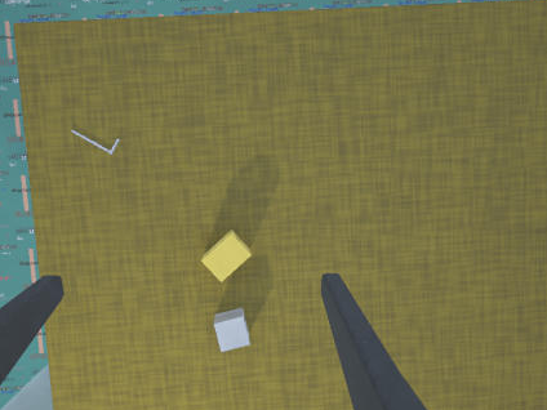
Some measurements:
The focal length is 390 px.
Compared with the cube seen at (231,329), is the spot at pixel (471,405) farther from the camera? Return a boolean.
true
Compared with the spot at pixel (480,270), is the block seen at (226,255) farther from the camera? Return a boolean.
false
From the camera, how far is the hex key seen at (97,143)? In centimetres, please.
38 cm
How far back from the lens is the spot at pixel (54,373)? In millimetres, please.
387 mm
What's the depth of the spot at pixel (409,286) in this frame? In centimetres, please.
42 cm
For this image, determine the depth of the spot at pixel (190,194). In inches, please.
16 in
